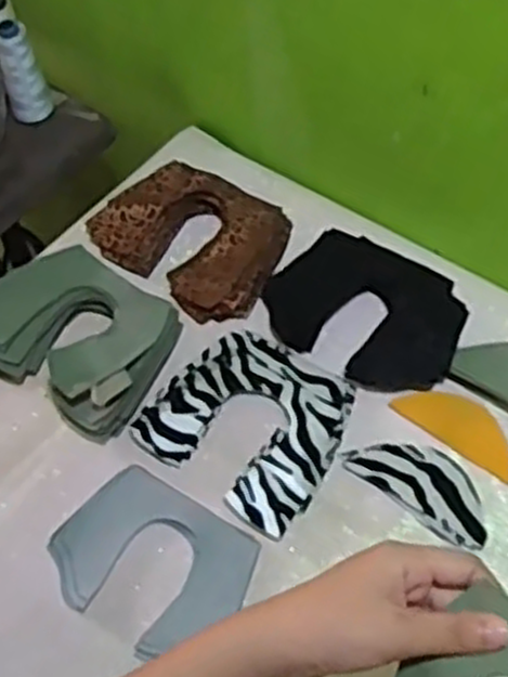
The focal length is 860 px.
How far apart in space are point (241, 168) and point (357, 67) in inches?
7.57

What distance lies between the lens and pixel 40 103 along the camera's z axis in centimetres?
93.2

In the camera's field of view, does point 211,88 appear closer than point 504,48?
No

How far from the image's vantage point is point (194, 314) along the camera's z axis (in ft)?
2.543

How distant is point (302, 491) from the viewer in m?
0.672

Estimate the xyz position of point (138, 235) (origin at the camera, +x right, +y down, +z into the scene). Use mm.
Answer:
(-111, -98, 816)

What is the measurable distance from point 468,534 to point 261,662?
11.56 inches

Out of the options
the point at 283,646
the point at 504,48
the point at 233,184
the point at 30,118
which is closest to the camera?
the point at 283,646

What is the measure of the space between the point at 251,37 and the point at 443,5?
0.695ft

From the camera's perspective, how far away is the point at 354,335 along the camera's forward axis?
29.82 inches

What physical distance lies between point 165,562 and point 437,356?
0.924ft

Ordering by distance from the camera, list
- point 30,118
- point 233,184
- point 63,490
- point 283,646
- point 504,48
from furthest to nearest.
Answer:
point 30,118
point 233,184
point 63,490
point 504,48
point 283,646

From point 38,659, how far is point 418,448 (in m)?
0.331

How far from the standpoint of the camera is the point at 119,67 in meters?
0.966

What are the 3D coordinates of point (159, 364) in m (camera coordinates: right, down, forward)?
(-0.082, 0.023, 0.744)

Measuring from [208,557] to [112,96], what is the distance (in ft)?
1.924

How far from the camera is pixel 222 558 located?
650mm

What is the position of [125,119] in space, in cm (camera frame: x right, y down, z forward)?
(-15.3, -26.0, 101.4)

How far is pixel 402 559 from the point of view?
0.418 metres

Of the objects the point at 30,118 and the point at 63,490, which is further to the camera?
the point at 30,118

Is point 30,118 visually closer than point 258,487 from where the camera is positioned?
No

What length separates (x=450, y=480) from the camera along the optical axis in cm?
67.7

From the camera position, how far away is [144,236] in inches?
32.17
